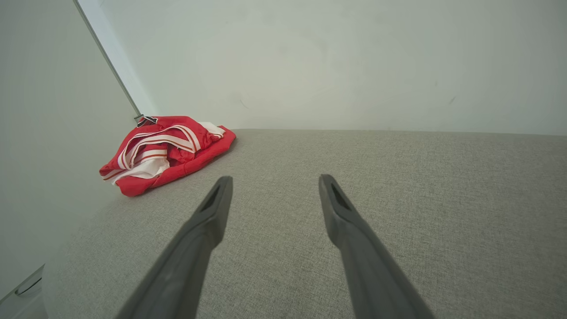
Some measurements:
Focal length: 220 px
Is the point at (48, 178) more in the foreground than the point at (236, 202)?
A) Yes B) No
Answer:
B) No
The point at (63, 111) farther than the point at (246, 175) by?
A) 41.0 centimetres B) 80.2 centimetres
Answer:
A) 41.0 centimetres
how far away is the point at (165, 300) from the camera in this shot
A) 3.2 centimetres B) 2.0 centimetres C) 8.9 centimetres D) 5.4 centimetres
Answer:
D) 5.4 centimetres
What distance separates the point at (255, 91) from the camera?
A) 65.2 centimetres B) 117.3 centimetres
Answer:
A) 65.2 centimetres
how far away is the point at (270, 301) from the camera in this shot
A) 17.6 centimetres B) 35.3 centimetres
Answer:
A) 17.6 centimetres
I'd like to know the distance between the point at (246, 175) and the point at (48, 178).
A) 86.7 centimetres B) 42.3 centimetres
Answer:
A) 86.7 centimetres
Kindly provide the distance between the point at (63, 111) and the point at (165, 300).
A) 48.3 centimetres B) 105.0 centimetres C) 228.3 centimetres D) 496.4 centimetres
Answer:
B) 105.0 centimetres
